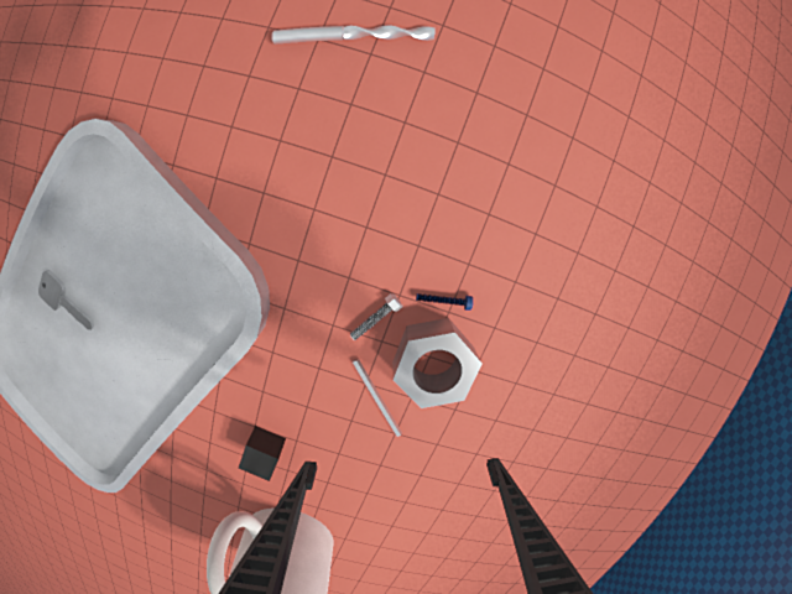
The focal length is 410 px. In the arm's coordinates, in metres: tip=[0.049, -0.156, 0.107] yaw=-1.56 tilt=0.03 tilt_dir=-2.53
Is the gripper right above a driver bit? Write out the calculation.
Driver bit: at (376, 396)
Going straight down, the gripper lands at: (398, 397)
Offset right in the picture ≈ -0.012 m
Offset up in the picture ≈ 0.003 m
Picture right, in the arm's axes = (cos(yaw), sin(yaw)) = (cos(-1.56), sin(-1.56)) = (0.011, -1.000)
Picture up, in the arm's axes = (-sin(yaw), cos(yaw)) = (1.000, 0.011)
Move = offset right × picture right + offset up × picture up = -0.012 × (0.011, -1.000) + 0.003 × (1.000, 0.011) = (0.003, 0.012) m
New position = tip + move = (0.049, -0.156) + (0.003, 0.012) = (0.052, -0.144) m
Length of the move = √(0.003² + 0.012²) = 0.012 m
Lined up (within 0.02 m)? 0.012 < 0.02, so yes
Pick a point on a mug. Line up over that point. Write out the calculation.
Mug: at (303, 557)
Going straight down, the gripper lands at: (398, 397)
Offset right in the picture ≈ -0.062 m
Offset up in the picture ≈ -0.101 m
Picture right, in the arm's axes = (cos(yaw), sin(yaw)) = (cos(-1.56), sin(-1.56)) = (0.011, -1.000)
Picture up, in the arm's axes = (-sin(yaw), cos(yaw)) = (1.000, 0.011)
Move = offset right × picture right + offset up × picture up = -0.062 × (0.011, -1.000) + (-0.101) × (1.000, 0.011) = (-0.102, 0.061) m
New position = tip + move = (0.049, -0.156) + (-0.102, 0.061) = (-0.053, -0.095) m
Length of the move = √((-0.102)² + 0.061²) = 0.119 m
Lined up before the move (within 0.02 m)? 0.119 ≥ 0.02, so no
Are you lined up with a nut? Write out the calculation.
Nut: at (443, 381)
Going straight down, the gripper lands at: (398, 397)
Offset right in the picture ≈ 0.023 m
Offset up in the picture ≈ 0.015 m
Picture right, in the arm's axes = (cos(yaw), sin(yaw)) = (cos(-1.56), sin(-1.56)) = (0.011, -1.000)
Picture up, in the arm's axes = (-sin(yaw), cos(yaw)) = (1.000, 0.011)
Move = offset right × picture right + offset up × picture up = 0.023 × (0.011, -1.000) + 0.015 × (1.000, 0.011) = (0.015, -0.023) m
New position = tip + move = (0.049, -0.156) + (0.015, -0.023) = (0.064, -0.179) m
Length of the move = √(0.015² + (-0.023)²) = 0.027 m
Lined up (within 0.02 m)? 0.027 ≥ 0.02, so no
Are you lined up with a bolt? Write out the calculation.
Bolt: at (378, 316)
Going straight down, the gripper lands at: (398, 397)
Offset right in the picture ≈ -0.009 m
Offset up in the picture ≈ 0.051 m
Picture right, in the arm's axes = (cos(yaw), sin(yaw)) = (cos(-1.56), sin(-1.56)) = (0.011, -1.000)
Picture up, in the arm's axes = (-sin(yaw), cos(yaw)) = (1.000, 0.011)
Move = offset right × picture right + offset up × picture up = -0.009 × (0.011, -1.000) + 0.051 × (1.000, 0.011) = (0.051, 0.010) m
New position = tip + move = (0.049, -0.156) + (0.051, 0.010) = (0.100, -0.146) m
Length of the move = √(0.051² + 0.010²) = 0.052 m
Lined up (within 0.02 m)? 0.052 ≥ 0.02, so no
